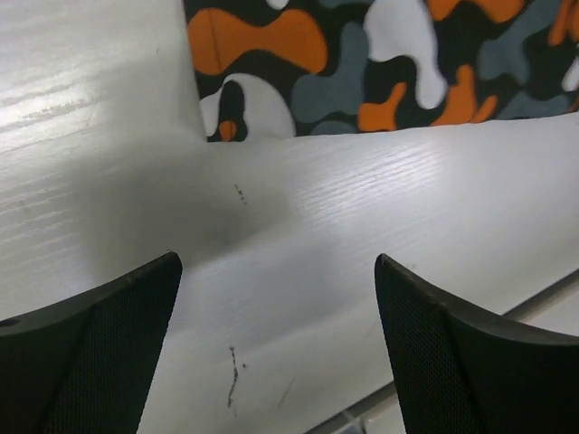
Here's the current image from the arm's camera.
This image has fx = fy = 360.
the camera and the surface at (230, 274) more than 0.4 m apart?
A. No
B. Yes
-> A. No
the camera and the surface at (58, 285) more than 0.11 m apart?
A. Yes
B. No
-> A. Yes
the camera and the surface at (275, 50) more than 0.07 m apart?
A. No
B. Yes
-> B. Yes
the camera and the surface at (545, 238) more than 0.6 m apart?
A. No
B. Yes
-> A. No
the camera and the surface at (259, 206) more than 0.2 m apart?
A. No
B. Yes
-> A. No
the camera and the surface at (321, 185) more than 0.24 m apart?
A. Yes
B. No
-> B. No
